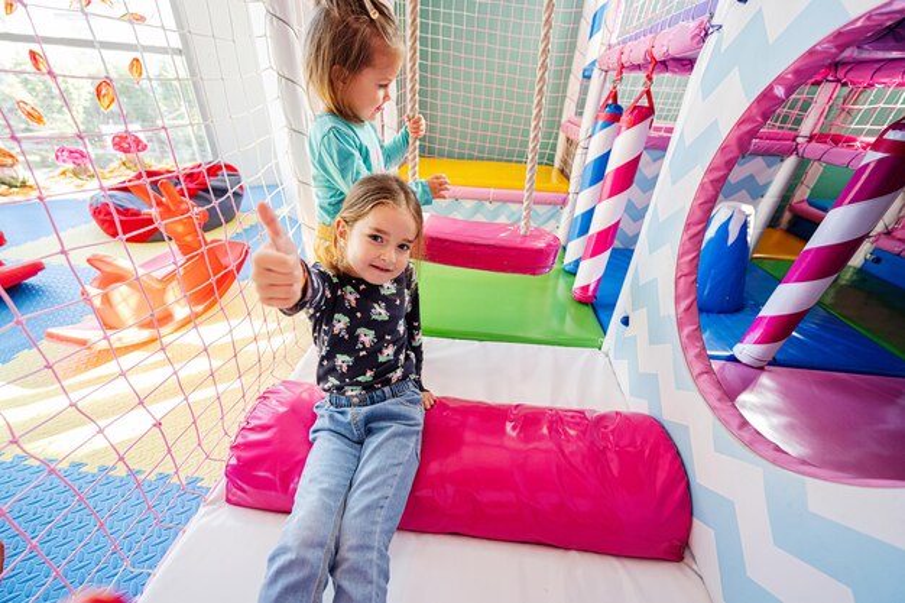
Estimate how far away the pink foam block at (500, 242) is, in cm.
112.4
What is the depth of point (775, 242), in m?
2.355
